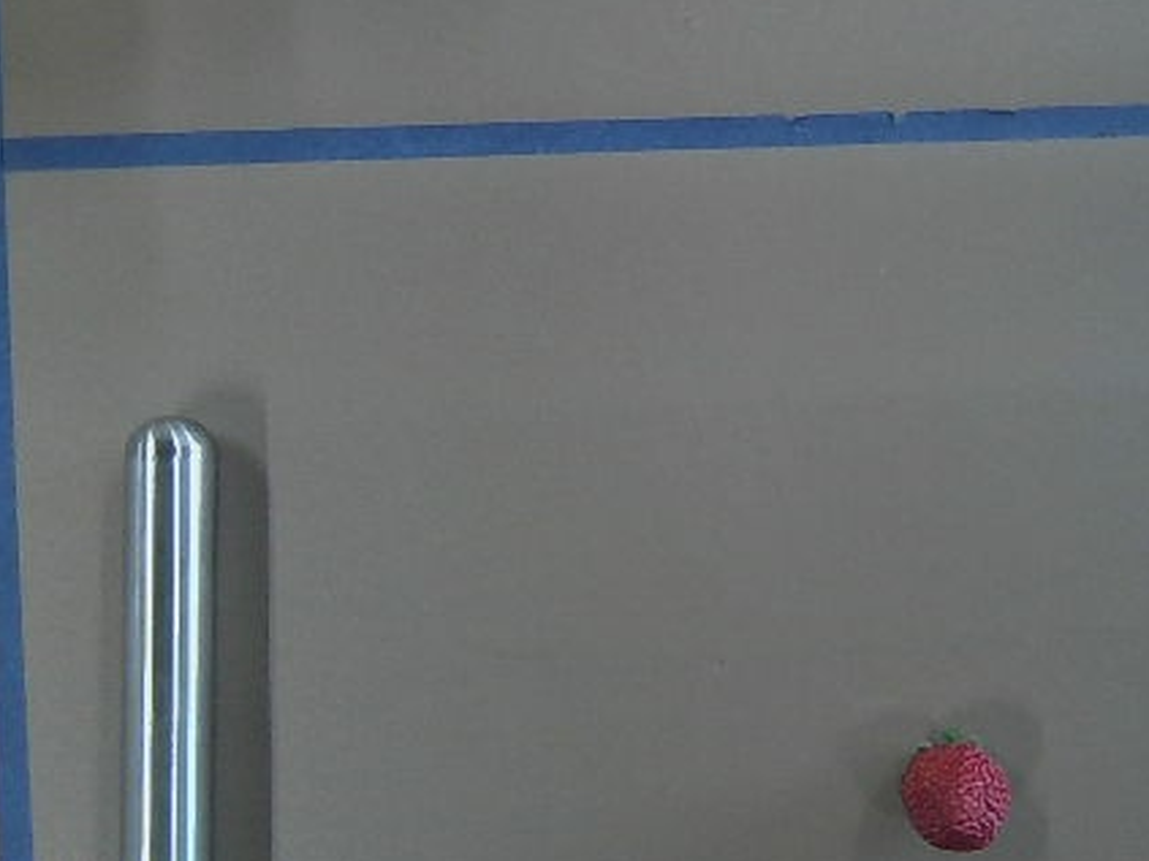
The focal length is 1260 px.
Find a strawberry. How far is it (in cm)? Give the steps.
Position in the image: (954, 783)
Edge pixels: (916, 754), (996, 835)
Apparent size = √((996 - 916)² + (835 - 754)²) = 114 px
Actual size ≈ 3.1 cm
Depth = focal length · actual size / apparent size = 1260 · 3.1 / 114 = 34.3 cm
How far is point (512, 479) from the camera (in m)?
0.371
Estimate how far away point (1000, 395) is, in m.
0.380
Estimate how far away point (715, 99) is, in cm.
37.6
